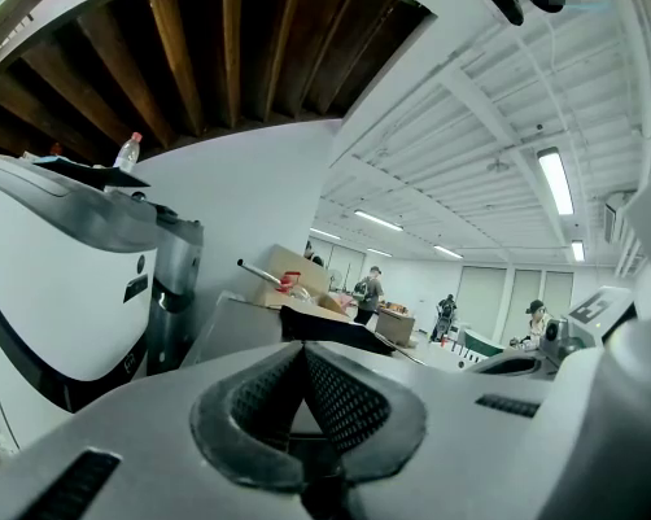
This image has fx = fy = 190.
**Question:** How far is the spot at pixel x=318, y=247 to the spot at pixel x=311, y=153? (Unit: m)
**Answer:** Looks like 3.27 meters.

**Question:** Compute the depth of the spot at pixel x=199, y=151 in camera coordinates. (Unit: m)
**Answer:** Depth: 1.21 meters.

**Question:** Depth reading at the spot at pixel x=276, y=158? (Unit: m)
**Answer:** 1.50 meters or so.

